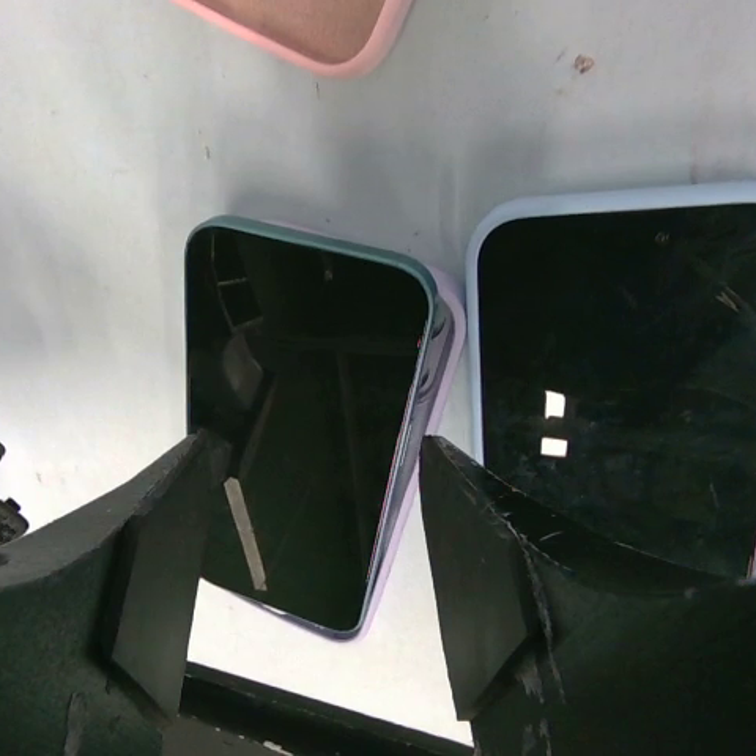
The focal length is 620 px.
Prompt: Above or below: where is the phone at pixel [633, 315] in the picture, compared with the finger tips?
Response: The phone at pixel [633, 315] appears above the finger tips in the picture.

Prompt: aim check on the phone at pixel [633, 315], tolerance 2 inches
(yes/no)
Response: no

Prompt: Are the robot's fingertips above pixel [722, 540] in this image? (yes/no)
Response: Yes.

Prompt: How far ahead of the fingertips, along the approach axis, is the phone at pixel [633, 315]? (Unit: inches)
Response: 1.0 inches from the fingertips.

